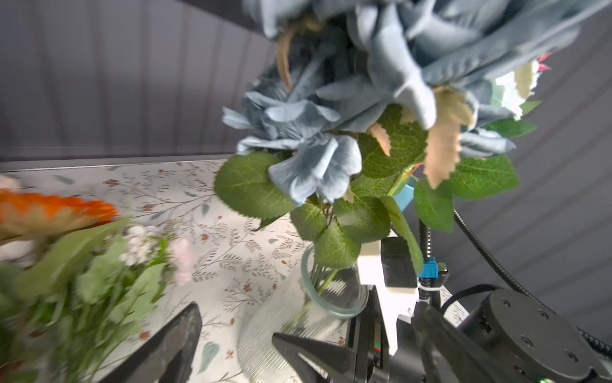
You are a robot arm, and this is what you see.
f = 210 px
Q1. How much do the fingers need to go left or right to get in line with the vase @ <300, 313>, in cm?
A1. left 0.5

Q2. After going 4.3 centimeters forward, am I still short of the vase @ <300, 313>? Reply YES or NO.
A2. YES

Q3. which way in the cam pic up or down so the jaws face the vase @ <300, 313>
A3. down

